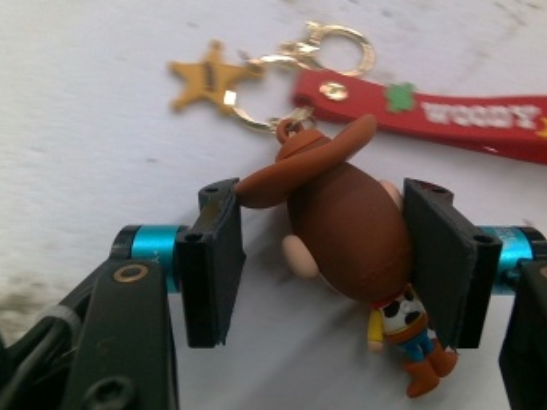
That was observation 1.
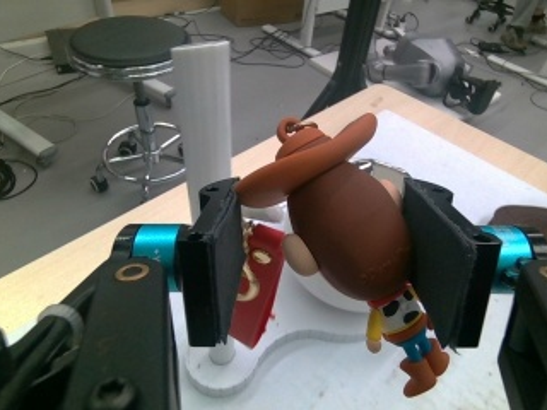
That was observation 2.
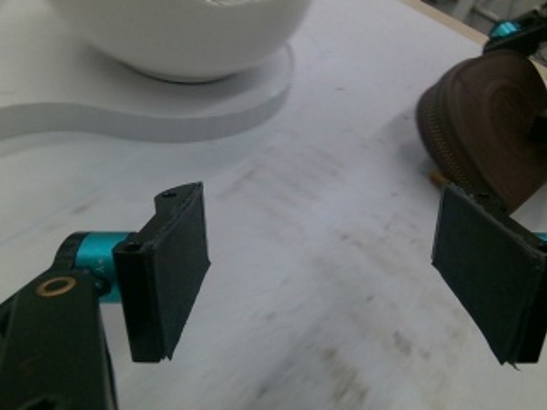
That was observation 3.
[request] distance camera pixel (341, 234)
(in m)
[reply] 0.172 m
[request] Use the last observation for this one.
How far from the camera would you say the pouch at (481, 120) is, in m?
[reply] 0.193 m
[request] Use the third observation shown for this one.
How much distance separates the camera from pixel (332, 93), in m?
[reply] 0.254 m
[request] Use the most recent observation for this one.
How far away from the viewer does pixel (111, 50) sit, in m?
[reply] 0.168 m
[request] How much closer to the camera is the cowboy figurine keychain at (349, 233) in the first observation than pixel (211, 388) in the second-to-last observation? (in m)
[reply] 0.192 m
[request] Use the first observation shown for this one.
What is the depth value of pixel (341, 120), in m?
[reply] 0.122 m
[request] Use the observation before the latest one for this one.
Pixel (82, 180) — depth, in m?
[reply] 1.294 m
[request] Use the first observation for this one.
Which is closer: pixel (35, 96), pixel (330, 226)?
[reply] pixel (330, 226)
